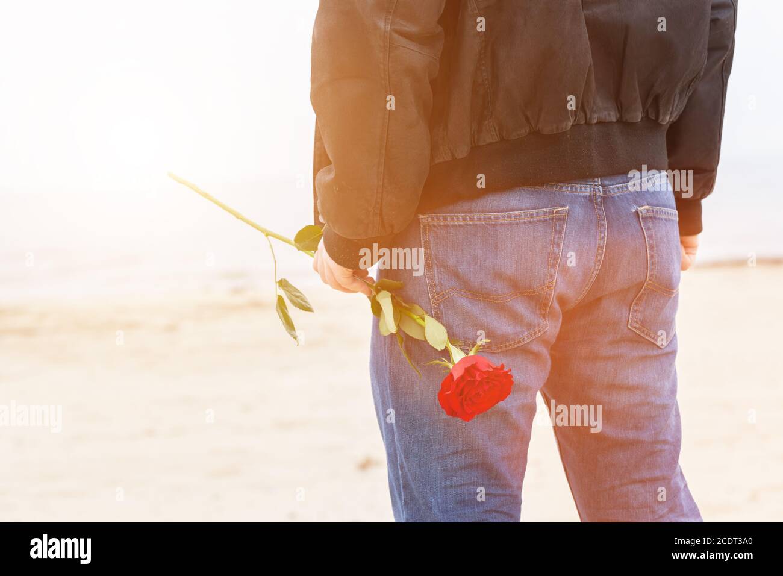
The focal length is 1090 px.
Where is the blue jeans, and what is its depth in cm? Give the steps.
Location: (553, 344)
Edges: (492, 520), (595, 179)
Size in pixels = √((595 - 492)² + (520 - 179)²) = 356 px
Actual size ≈ 39.0 cm
Distance = focal length × actual size / size in pixels = 1090 × 39.0 / 356 = 119.4 cm
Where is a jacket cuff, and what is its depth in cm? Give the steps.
Location: (353, 249)
Edges: (323, 245), (386, 247)
Size in pixels = √((386 - 323)² + (247 - 245)²) = 63 px
Actual size ≈ 7.0 cm
Distance = focal length × actual size / size in pixels = 1090 × 7.0 / 63 = 121.1 cm
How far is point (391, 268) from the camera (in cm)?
122.2
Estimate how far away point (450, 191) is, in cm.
116.4
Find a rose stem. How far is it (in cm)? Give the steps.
Location: (235, 213)
Edges: (168, 174), (311, 255)
Size in pixels = √((311 - 168)² + (255 - 174)²) = 164 px
Actual size ≈ 20.4 cm
Distance = focal length × actual size / size in pixels = 1090 × 20.4 / 164 = 135.6 cm
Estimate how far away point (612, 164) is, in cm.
118.0
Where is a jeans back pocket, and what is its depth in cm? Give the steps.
Location: (492, 273)
Edges: (449, 335), (544, 208)
Size in pixels = √((544 - 449)² + (335 - 208)²) = 159 px
Actual size ≈ 16.9 cm
Distance = focal length × actual size / size in pixels = 1090 × 16.9 / 159 = 115.9 cm
